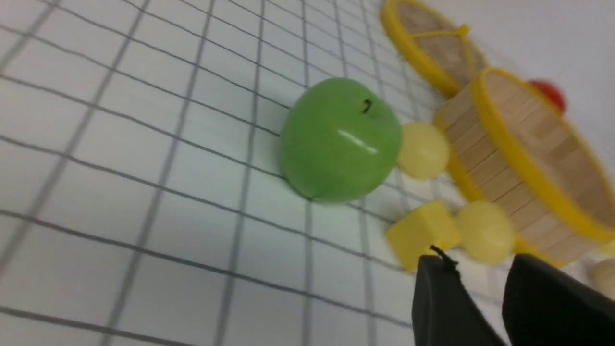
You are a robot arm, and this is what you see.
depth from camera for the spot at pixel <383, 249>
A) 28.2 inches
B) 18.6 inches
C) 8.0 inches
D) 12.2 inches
D

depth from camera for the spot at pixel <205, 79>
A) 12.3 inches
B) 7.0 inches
A

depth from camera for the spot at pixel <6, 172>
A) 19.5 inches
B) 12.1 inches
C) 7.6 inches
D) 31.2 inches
C

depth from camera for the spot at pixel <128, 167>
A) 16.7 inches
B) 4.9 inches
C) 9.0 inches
C

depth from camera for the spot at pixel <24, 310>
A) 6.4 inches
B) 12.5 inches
A

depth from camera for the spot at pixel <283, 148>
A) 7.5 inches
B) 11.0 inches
B

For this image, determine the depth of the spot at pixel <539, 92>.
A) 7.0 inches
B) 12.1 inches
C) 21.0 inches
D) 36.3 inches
C

